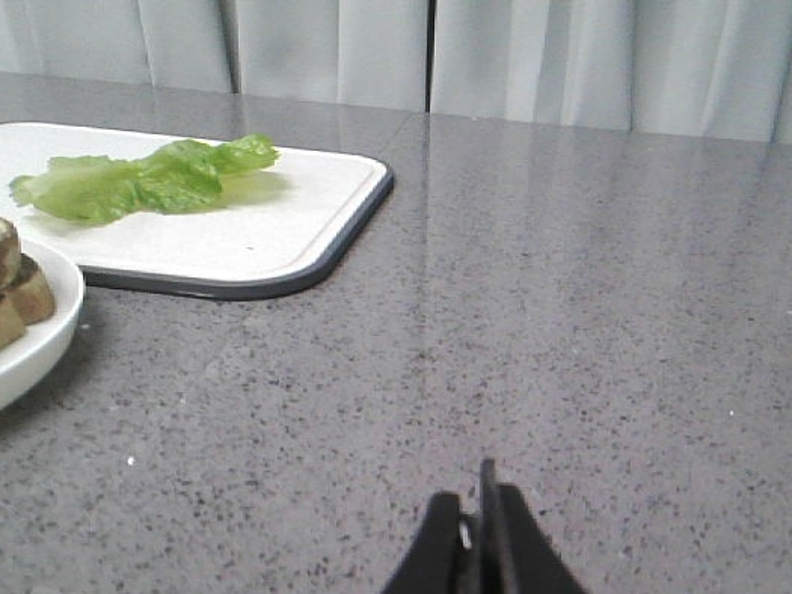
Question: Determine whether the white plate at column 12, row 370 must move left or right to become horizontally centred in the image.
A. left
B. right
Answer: B

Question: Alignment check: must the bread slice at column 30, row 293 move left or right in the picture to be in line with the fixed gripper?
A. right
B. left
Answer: A

